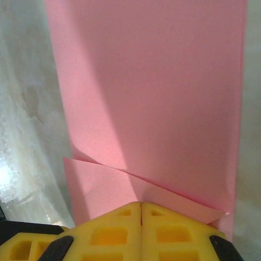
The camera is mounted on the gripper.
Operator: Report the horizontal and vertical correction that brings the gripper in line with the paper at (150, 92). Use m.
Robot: Right 0.003 metres, up 0.052 metres.
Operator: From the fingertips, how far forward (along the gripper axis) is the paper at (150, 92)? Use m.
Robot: 0.007 metres.
